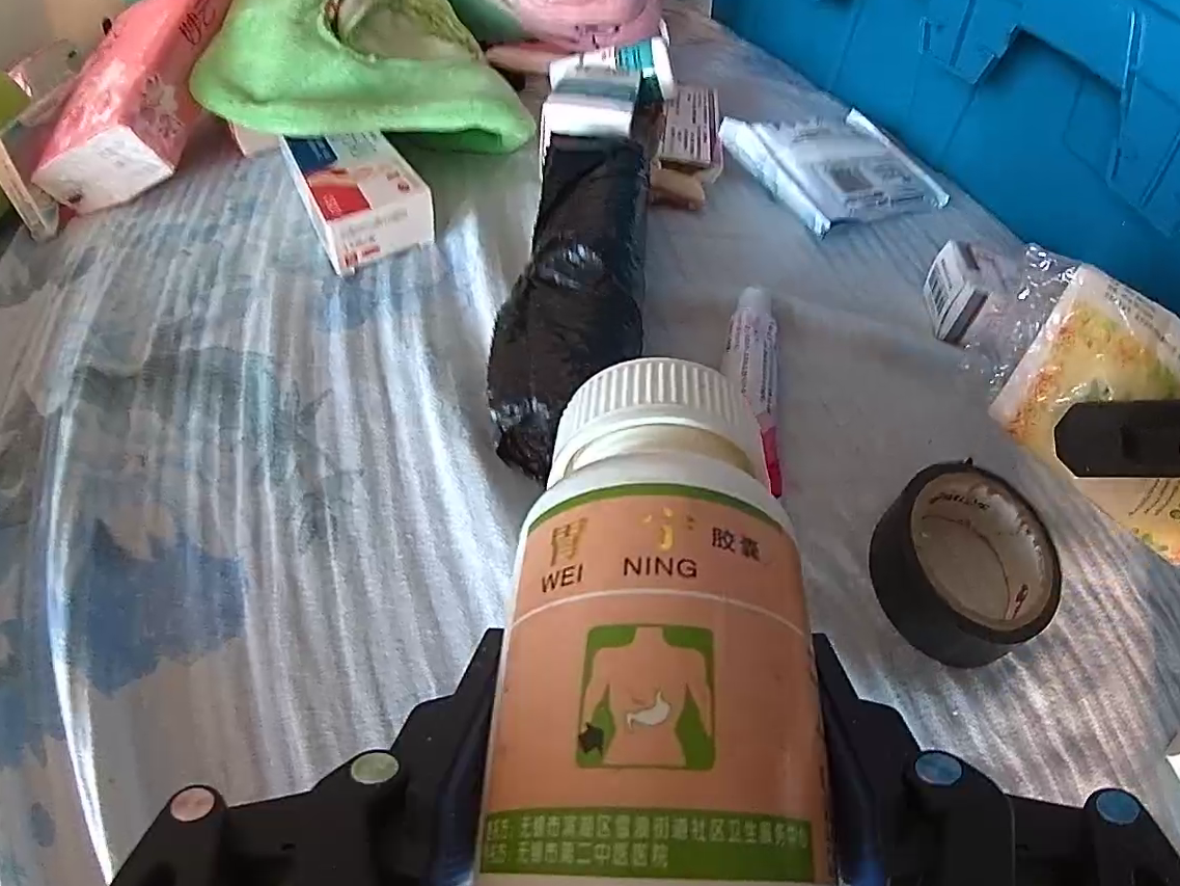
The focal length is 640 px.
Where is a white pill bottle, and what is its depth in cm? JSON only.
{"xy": [654, 772], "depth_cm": 6.8}
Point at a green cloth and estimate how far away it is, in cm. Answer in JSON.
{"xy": [401, 64], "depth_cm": 22.6}
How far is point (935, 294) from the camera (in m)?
0.225
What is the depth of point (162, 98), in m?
0.182
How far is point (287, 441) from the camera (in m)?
0.157
